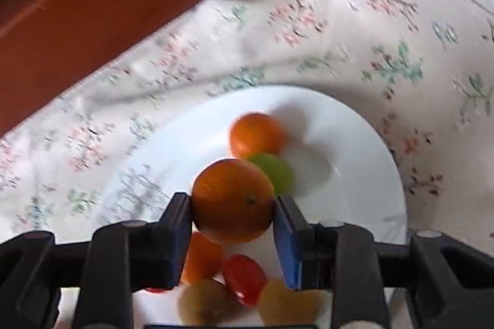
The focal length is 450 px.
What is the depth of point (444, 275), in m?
0.07
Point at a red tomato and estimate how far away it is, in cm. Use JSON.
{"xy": [244, 277], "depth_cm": 20.7}
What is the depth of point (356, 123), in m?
0.24
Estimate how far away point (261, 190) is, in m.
0.14
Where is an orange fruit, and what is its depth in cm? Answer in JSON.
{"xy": [232, 200], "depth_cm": 13.8}
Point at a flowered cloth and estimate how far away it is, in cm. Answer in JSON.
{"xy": [445, 80], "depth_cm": 22.9}
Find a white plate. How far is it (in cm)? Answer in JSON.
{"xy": [362, 151], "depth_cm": 23.1}
